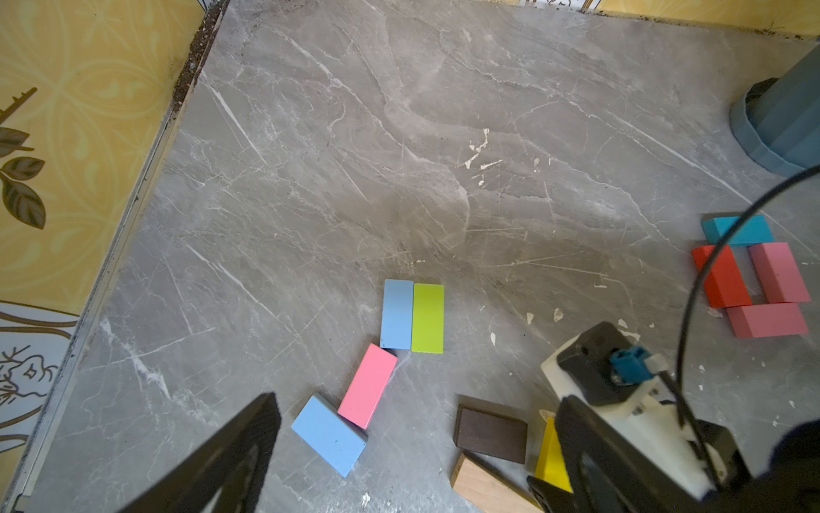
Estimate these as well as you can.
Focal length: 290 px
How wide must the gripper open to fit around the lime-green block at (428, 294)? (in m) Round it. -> 0.03m.
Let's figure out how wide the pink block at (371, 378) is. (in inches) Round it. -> 1in.
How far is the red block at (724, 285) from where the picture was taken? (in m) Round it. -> 0.30m.
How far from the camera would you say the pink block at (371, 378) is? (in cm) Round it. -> 25cm.
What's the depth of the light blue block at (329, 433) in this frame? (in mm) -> 242mm.
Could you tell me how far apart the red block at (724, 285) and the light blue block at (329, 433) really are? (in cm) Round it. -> 41cm.
